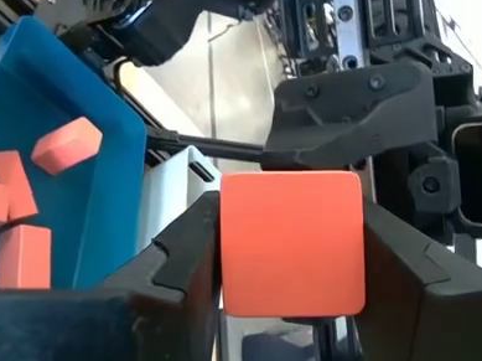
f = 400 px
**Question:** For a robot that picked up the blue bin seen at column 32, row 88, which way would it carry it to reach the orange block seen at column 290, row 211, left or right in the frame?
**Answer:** right

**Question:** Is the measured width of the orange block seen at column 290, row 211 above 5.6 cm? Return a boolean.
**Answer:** false

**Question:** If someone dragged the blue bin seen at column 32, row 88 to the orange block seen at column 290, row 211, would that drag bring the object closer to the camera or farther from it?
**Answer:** closer

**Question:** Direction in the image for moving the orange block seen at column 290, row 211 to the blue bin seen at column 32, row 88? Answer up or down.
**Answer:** up

